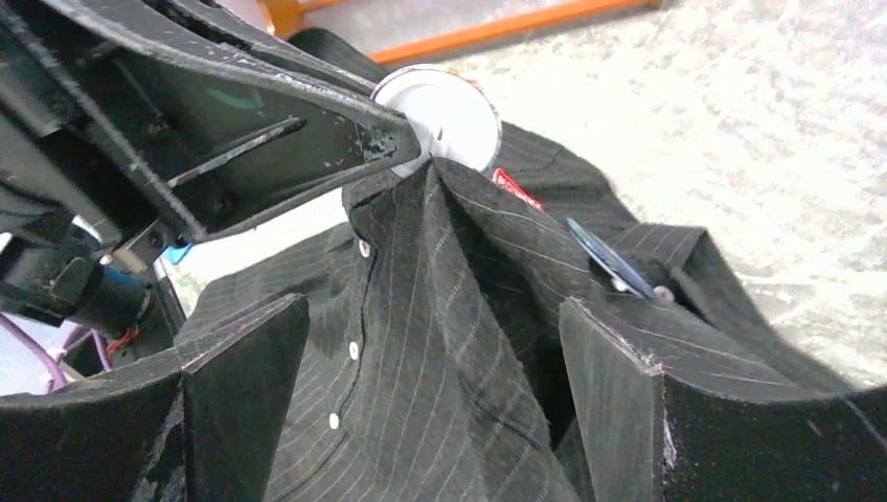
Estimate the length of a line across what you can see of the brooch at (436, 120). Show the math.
True size ≈ 2.8 cm
Edge pixels: (432, 65), (439, 157)
Size in the image = √((439 - 432)² + (157 - 65)²) = 92 px
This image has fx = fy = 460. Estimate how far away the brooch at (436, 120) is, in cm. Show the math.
Distance = focal length × true size / size in the image = 460 × 2.8 / 92 = 14.0 cm
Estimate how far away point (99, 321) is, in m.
0.452
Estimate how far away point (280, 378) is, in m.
0.125
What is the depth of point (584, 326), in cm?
12.1
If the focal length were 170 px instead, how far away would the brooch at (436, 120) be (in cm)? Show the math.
Distance = focal length × true size / size in the image = 170 × 2.8 / 92 = 5.2 cm
